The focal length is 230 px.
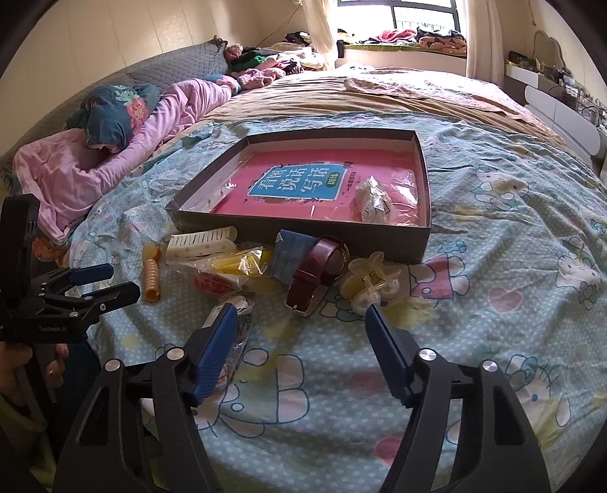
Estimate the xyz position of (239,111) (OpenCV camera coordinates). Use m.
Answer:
(-0.243, -0.548, 0.788)

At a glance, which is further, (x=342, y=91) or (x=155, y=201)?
(x=342, y=91)

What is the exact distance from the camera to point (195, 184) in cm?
31.2

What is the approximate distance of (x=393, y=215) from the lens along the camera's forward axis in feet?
0.724

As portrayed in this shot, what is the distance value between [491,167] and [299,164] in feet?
0.991

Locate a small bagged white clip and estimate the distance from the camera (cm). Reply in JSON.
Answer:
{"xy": [373, 203], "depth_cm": 20.3}

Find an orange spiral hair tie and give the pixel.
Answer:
(152, 279)

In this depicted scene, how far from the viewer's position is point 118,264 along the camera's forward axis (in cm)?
26.3

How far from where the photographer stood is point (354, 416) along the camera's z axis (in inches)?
4.35

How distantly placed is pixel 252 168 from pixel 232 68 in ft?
6.946

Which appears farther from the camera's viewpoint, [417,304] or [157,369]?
[417,304]

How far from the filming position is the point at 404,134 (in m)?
0.298

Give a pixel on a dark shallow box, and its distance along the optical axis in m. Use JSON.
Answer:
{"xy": [373, 240], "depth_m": 0.182}

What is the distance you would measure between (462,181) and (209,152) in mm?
524

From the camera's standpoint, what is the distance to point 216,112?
0.914 m

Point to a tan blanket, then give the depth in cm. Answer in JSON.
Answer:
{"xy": [379, 99], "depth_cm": 55.6}

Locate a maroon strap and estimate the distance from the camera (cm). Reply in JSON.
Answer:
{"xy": [314, 273], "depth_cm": 14.8}

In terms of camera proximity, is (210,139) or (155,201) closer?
(155,201)

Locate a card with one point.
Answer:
(242, 327)

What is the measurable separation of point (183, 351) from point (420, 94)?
82.4 centimetres

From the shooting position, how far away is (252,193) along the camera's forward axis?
0.998 feet

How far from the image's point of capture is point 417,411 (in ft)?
0.155

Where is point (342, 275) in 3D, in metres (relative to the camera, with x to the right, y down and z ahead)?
(0.034, 0.022, 0.190)
